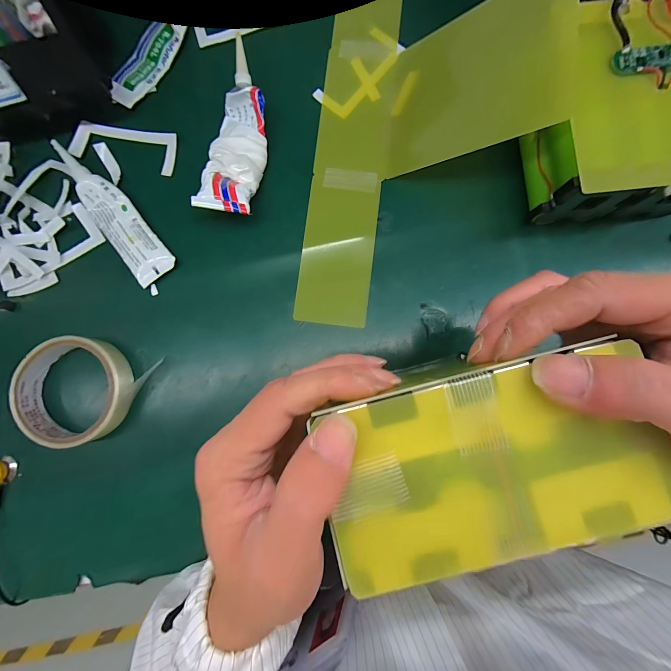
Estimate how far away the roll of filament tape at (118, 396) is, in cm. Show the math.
Opposite edges: (15, 369), (156, 369)
Real size ≈ 12.3 cm
Size in pixels = 156 − 15 = 141 px
Focal length ≈ 300 px
Depth = focal length × real size / size in pixels = 300 × 12.3 / 141 = 26.2 cm
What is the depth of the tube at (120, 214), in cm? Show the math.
Opposite edges: (53, 139), (160, 277)
Real size ≈ 16.3 cm
Size in pixels = √((160 − 53)² + (277 − 139)²) = 175 px
Depth = focal length × real size / size in pixels = 300 × 16.3 / 175 = 27.9 cm
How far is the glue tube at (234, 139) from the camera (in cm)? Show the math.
Opposite edges: (239, 33), (192, 206)
Real size ≈ 16.5 cm
Size in pixels = √((239 − 192)² + (206 − 33)²) = 179 px
Depth = focal length × real size / size in pixels = 300 × 16.5 / 179 = 27.7 cm
